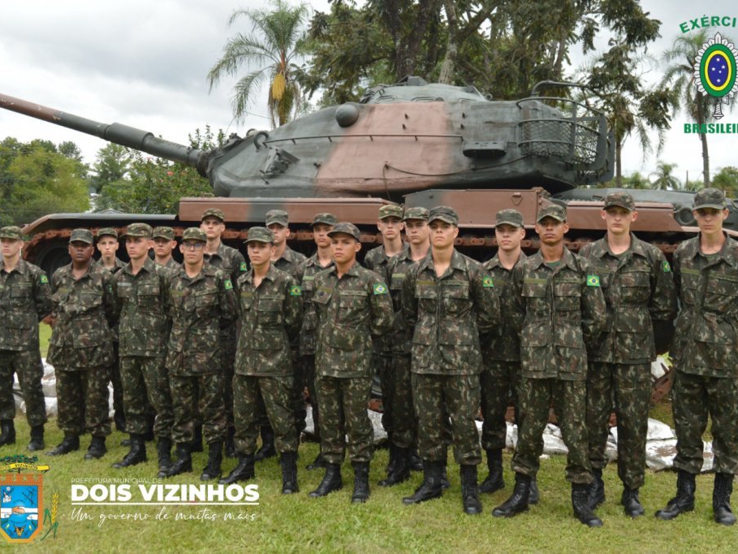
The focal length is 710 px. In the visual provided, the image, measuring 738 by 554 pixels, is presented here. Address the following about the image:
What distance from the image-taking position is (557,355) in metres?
4.47

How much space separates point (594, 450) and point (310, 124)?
16.7 ft

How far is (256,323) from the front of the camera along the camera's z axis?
5.07 meters

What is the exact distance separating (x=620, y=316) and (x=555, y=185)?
3273 mm

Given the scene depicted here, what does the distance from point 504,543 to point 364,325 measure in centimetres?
167

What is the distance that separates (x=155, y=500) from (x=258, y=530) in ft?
3.05

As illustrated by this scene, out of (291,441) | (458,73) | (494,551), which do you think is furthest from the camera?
(458,73)

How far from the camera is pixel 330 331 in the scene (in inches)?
193

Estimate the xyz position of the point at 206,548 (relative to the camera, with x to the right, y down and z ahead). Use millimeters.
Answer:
(-965, 1614, 4212)

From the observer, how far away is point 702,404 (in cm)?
469

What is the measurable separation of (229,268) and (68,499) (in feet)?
7.29

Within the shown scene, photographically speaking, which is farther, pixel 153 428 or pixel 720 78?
pixel 720 78

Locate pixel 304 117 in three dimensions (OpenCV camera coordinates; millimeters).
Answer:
(-760, -1893, 8394)

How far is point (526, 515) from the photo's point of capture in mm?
4682

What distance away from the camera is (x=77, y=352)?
19.4 ft

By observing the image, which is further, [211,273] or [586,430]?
[211,273]

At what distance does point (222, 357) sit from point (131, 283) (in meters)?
1.00

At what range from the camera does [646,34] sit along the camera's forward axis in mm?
19369

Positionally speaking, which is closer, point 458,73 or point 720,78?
point 720,78

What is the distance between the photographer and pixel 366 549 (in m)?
4.18

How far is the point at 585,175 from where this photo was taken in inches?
313

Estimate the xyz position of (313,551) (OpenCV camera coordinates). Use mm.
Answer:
(-325, 1616, 4173)

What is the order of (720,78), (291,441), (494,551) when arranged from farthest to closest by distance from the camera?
(720,78) > (291,441) > (494,551)
